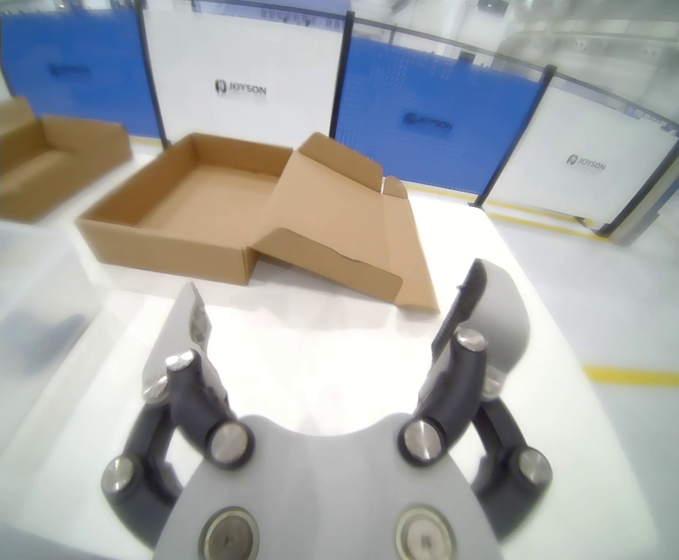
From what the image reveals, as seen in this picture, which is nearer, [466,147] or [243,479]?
[243,479]

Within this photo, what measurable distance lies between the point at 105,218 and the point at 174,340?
1.183 feet

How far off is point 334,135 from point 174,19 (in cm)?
141.0

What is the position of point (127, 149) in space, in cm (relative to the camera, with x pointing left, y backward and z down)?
(44.0, -51.8, -25.7)

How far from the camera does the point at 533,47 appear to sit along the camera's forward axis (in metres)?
1.70

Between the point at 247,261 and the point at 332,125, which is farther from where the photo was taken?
the point at 332,125

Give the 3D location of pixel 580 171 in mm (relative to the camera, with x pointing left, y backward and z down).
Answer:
(-2372, -2296, -954)

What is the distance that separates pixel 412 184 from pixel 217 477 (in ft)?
8.78

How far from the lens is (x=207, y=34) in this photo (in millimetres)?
1741

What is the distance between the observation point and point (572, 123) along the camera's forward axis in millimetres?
2007

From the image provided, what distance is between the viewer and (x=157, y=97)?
6.707 feet

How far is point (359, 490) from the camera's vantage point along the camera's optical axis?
0.05 metres

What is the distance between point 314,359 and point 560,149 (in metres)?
3.04

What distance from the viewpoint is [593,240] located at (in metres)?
2.57

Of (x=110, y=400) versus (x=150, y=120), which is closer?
(x=110, y=400)

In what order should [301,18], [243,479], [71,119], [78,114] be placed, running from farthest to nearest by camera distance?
[78,114] > [301,18] > [71,119] > [243,479]

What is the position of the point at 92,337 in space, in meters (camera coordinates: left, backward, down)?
(0.259, -0.261, 0.071)

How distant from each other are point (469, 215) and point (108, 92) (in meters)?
3.02

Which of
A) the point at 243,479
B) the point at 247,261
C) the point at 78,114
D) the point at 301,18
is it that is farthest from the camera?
the point at 78,114

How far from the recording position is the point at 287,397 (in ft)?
0.82

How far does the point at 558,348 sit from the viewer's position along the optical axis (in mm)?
343

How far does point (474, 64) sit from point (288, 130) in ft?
4.95

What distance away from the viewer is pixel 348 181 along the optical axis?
52.8 cm
